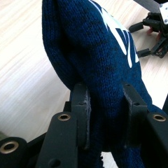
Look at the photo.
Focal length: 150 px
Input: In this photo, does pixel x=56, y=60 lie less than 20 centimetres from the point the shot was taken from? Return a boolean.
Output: true
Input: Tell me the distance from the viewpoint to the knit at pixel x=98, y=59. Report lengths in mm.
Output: 84
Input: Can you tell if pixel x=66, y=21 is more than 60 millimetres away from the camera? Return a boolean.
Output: true
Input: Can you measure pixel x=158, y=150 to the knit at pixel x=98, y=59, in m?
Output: 0.052
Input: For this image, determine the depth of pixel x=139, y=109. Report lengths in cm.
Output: 7.5
